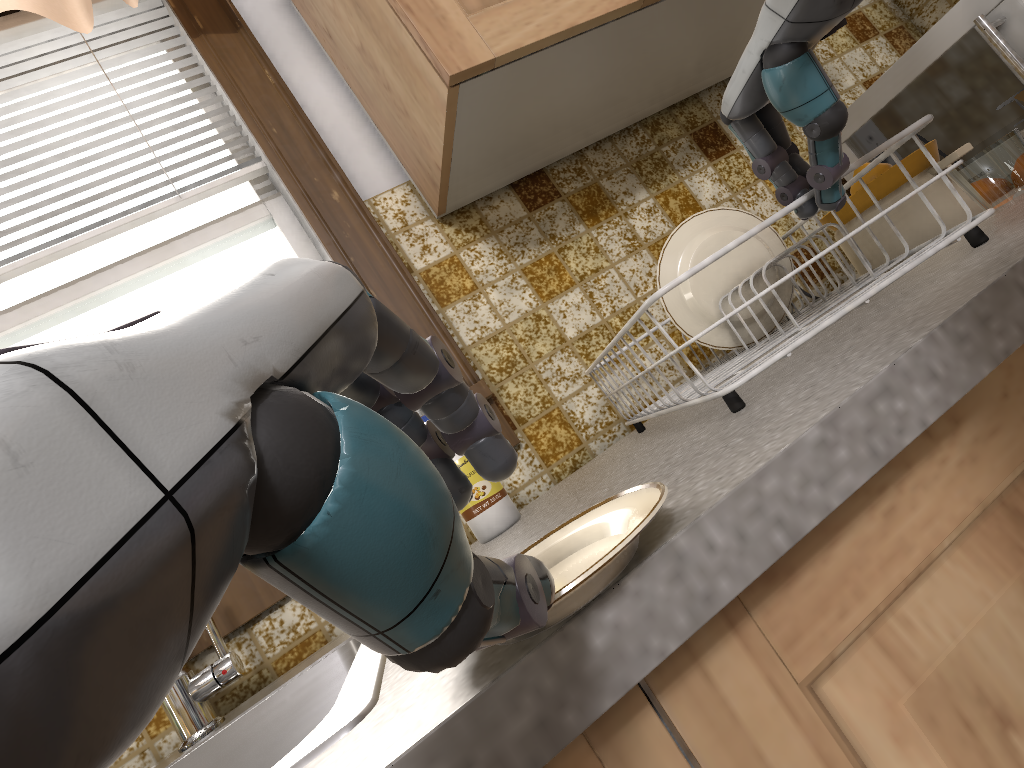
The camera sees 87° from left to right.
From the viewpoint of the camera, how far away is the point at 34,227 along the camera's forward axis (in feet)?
3.764

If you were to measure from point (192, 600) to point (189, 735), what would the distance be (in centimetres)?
76.7

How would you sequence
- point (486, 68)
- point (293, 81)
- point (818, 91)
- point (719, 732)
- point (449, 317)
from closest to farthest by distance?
point (719, 732) → point (818, 91) → point (486, 68) → point (449, 317) → point (293, 81)

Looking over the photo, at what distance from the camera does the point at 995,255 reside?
0.411m

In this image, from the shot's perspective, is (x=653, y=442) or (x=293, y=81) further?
(x=293, y=81)

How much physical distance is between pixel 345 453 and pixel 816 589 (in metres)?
0.314

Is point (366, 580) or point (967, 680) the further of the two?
point (967, 680)

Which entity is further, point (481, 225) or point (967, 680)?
point (481, 225)

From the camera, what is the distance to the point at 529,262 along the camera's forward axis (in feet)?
3.267

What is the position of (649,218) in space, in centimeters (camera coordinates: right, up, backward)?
(27.2, 32.8, -106.8)

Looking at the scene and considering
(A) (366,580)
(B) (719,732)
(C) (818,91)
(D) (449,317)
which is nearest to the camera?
(A) (366,580)

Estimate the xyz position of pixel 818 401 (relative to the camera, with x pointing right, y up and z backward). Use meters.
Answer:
(0.188, -0.011, -0.331)

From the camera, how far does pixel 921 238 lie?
678 mm

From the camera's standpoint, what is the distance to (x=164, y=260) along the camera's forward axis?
0.941 m

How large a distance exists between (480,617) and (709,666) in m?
0.220

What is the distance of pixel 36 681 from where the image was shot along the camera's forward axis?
0.179ft

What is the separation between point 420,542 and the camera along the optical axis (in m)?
0.106

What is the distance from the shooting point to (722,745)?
278 millimetres

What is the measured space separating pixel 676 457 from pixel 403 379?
1.062 ft

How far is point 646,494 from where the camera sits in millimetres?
300

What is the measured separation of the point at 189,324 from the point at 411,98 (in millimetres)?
824

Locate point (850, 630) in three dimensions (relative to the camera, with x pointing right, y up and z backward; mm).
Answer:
(192, -140, -306)

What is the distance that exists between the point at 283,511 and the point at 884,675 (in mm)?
363
